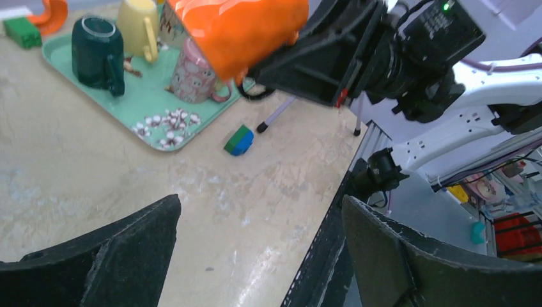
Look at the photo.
gripper opening for the blue-green block	4.3 cm
lens-to-dark green mug near 96,54 distance	45.0 cm
dist the blue-green block near 238,141 to the pink mug near 192,77	15.6 cm
